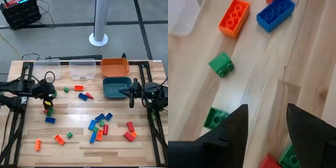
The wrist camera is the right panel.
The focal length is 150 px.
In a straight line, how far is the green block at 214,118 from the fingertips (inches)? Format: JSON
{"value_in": 5.4}

